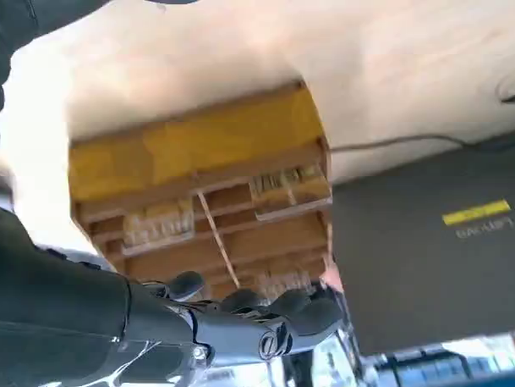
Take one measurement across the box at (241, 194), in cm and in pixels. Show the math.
True size ~ 20.5 cm
Endpoints: (89, 236), (328, 171)
Size in pixels = sqrt((328 - 89)**2 + (236 - 171)**2) = 248 px
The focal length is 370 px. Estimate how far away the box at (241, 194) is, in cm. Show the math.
Depth = focal length * true size / size in pixels = 370 * 20.5 / 248 = 30.6 cm
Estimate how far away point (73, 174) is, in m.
0.304
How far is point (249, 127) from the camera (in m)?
0.293
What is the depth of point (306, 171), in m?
0.275
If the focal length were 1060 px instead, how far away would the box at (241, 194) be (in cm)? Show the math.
Depth = focal length * true size / size in pixels = 1060 * 20.5 / 248 = 87.6 cm
